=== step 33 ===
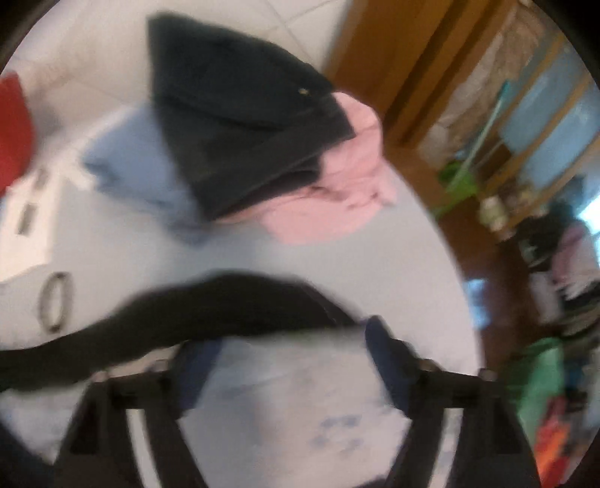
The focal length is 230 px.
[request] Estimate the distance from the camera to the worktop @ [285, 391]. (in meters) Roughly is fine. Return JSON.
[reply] {"value_m": 0.19}
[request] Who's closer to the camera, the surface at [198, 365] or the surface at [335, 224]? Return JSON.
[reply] {"value": "surface at [198, 365]"}
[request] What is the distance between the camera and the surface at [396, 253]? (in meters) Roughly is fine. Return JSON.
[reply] {"value_m": 0.29}
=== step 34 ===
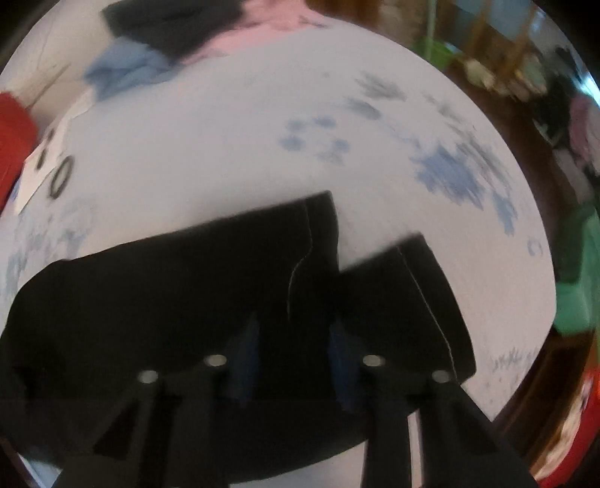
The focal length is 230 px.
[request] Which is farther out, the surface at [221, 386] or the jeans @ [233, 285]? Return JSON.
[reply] {"value": "jeans @ [233, 285]"}
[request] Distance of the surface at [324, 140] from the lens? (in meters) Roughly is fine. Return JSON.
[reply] {"value_m": 0.17}
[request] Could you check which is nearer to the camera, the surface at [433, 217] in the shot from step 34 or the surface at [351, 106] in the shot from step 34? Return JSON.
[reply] {"value": "surface at [433, 217] in the shot from step 34"}
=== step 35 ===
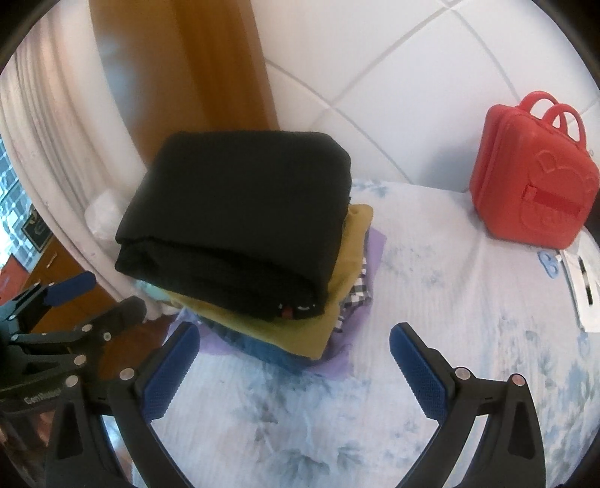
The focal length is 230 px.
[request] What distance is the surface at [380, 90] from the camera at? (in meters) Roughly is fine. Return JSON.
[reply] {"value_m": 0.41}
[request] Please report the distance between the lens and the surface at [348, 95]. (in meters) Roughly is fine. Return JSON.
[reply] {"value_m": 0.44}
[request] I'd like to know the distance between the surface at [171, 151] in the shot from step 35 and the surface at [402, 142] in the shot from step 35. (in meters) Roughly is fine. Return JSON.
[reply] {"value_m": 0.52}
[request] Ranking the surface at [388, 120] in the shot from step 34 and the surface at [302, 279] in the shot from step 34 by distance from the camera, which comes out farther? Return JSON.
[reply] {"value": "surface at [388, 120] in the shot from step 34"}
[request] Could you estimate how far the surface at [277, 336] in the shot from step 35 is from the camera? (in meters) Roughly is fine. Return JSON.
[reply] {"value_m": 0.21}
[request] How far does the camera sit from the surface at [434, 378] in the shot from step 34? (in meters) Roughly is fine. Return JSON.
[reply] {"value_m": 0.07}
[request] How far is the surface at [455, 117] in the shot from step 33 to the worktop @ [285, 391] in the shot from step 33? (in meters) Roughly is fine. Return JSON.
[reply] {"value_m": 1.03}
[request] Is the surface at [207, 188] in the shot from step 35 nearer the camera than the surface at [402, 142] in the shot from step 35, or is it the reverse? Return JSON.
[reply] {"value": "surface at [207, 188] in the shot from step 35"}
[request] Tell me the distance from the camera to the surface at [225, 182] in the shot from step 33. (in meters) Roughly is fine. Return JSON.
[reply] {"value_m": 0.21}
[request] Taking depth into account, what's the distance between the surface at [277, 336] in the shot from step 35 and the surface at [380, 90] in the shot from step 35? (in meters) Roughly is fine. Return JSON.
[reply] {"value_m": 0.55}
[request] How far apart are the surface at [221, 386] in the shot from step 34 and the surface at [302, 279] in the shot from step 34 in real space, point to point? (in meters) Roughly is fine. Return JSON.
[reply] {"value_m": 0.08}
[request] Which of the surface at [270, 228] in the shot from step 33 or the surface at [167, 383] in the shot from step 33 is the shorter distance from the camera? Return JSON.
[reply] {"value": "surface at [167, 383] in the shot from step 33"}
